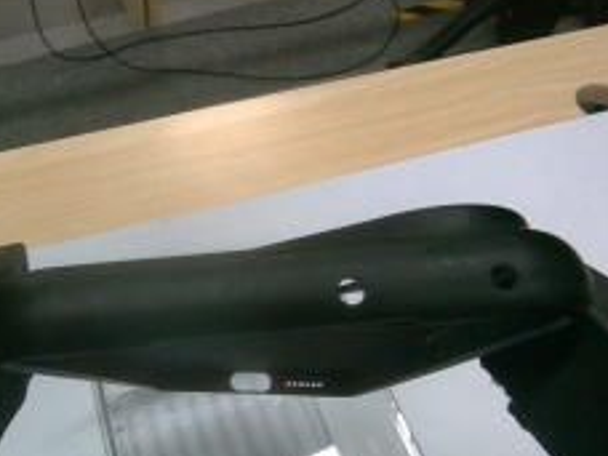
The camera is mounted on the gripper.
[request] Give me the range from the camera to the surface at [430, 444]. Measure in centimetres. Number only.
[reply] 27.7
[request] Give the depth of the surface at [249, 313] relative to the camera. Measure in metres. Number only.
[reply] 0.076
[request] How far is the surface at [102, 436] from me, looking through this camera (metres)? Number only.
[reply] 0.251
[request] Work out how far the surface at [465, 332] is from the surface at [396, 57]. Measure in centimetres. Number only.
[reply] 164.1
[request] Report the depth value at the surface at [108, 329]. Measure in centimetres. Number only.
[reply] 7.5
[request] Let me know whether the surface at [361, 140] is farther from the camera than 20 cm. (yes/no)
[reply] Yes
